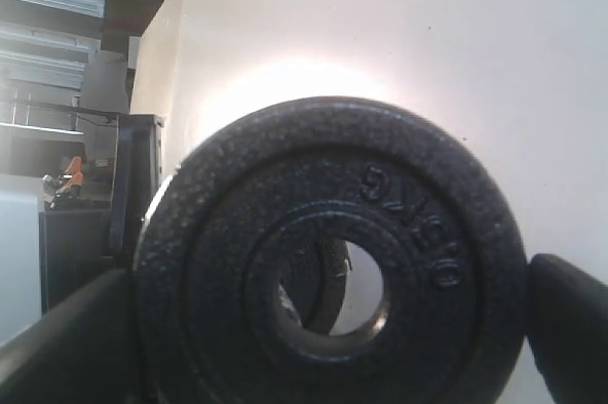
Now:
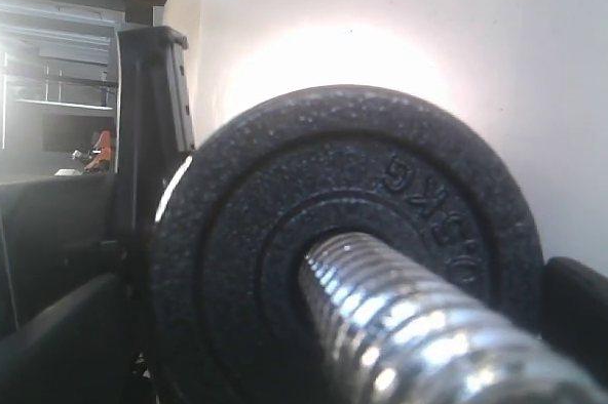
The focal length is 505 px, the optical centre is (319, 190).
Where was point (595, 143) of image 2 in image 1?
hidden
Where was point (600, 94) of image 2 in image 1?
hidden
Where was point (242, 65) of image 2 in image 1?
[213, 100]
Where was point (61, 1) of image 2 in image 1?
[36, 26]
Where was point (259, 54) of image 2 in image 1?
[228, 92]
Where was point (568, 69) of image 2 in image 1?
hidden
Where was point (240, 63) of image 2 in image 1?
[211, 98]
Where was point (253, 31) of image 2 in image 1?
[223, 71]
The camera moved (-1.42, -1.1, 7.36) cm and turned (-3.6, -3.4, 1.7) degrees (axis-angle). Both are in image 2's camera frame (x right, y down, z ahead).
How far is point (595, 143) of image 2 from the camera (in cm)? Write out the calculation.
Same point in image 1: hidden, so can't triangulate
Estimated depth ≈ 15.1 cm
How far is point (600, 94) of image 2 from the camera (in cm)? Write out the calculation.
Same point in image 1: hidden, so can't triangulate
Estimated depth ≈ 15.2 cm
